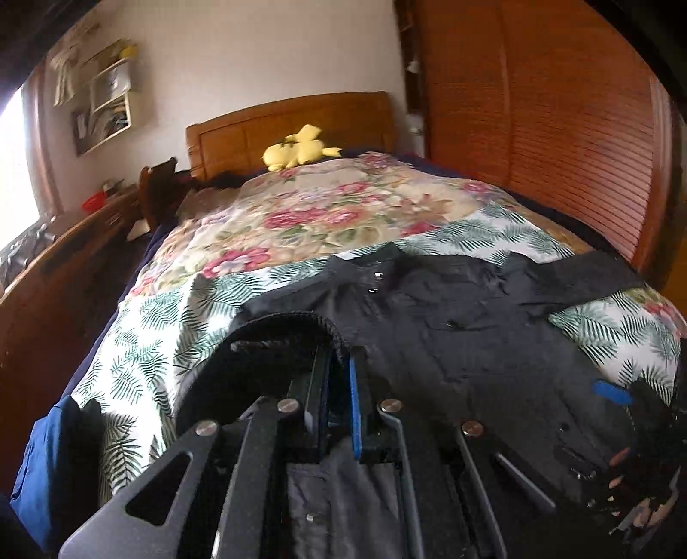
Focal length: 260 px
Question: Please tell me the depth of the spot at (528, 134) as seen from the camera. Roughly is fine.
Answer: 71 cm

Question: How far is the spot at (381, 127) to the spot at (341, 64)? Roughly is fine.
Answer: 58 cm

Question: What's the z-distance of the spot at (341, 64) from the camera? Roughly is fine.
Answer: 139 cm

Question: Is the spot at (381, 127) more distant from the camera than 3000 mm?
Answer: No

